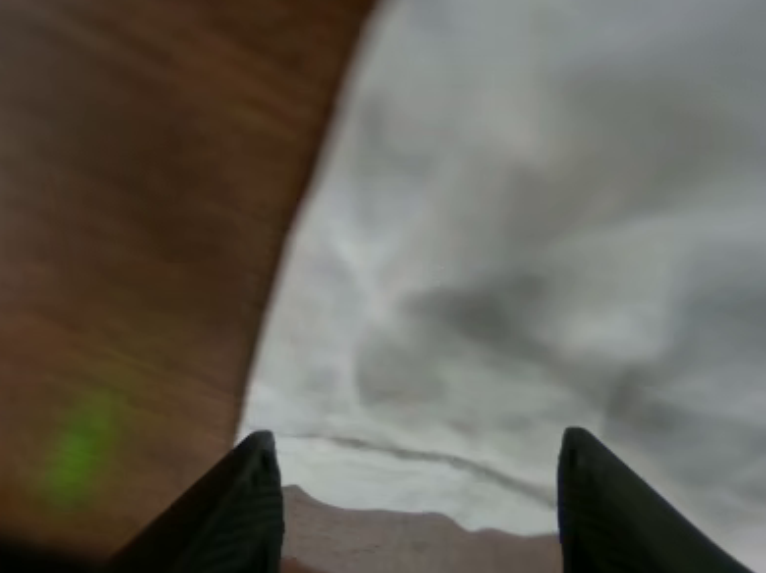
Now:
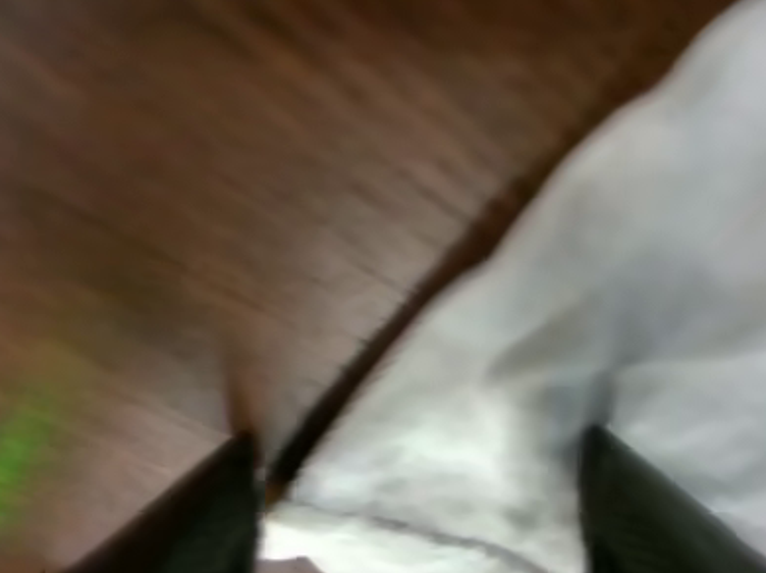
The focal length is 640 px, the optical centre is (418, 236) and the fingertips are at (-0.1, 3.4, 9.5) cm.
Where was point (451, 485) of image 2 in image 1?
[391, 400]
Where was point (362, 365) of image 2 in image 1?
[261, 294]
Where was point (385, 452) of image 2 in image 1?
[319, 375]
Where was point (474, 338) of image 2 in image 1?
[344, 253]
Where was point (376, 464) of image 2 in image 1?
[314, 387]
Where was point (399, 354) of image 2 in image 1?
[283, 277]
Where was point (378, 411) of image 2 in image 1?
[287, 333]
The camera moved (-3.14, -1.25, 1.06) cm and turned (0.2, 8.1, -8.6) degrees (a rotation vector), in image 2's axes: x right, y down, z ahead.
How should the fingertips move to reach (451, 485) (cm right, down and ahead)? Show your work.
Match in image 1: (391, 400)
Lens distortion: small
Corrected for the turn = (391, 400) rotated by (-0.2, -8.1, 8.6) degrees = (274, 393)
Disparity in x = 274 - 451 = -177 px
Pixels from centre = 274 - 418 = -144 px
Depth = (focal length · move right - pixels from centre · move ahead) / disparity = (640 · (-3.14) - (-144) · 1.06) / (-177) = (-2009.6 - (-152.64)) / (-177) = -1856.96 / (-177) = 10.5 cm
Right of the camera = (x - centre x) · depth / focal length = (451 - 418) · 10.5 / 640 = 0.5 cm
Down from the camera = (y - centre y) · depth / focal length = (485 - 236) · 10.5 / 640 = 4.1 cm
Offset = (right, down, depth) - fingertips = (0.5, 4.1, 10.5) - (-0.1, 3.4, 9.5) = (0.6, 0.7, 1.0) cm
Would closing now pinch that exact spot? maybe
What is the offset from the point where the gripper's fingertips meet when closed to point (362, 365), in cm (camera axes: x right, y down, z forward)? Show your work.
Match in image 1: (261, 294)
Lens distortion: small
Corrected for the turn = (261, 294) rotated by (-0.2, -8.1, 8.6) degrees = (154, 267)
Disparity in x = 154 - 362 = -208 px
Pixels from centre = 154 - 418 = -264 px
Depth = (focal length · move right - pixels from centre · move ahead) / disparity = (640 · (-3.14) - (-264) · 1.06) / (-208) = (-2009.6 - (-279.84)) / (-208) = -1729.76 / (-208) = 8.3 cm
Right of the camera = (x - centre x) · depth / focal length = (362 - 418) · 8.3 / 640 = -0.7 cm
Down from the camera = (y - centre y) · depth / focal length = (365 - 236) · 8.3 / 640 = 1.7 cm
Offset = (right, down, depth) - fingertips = (-0.7, 1.7, 8.3) - (-0.1, 3.4, 9.5) = (-0.6, -1.7, -1.2) cm
Would closing now pinch that exact spot? no
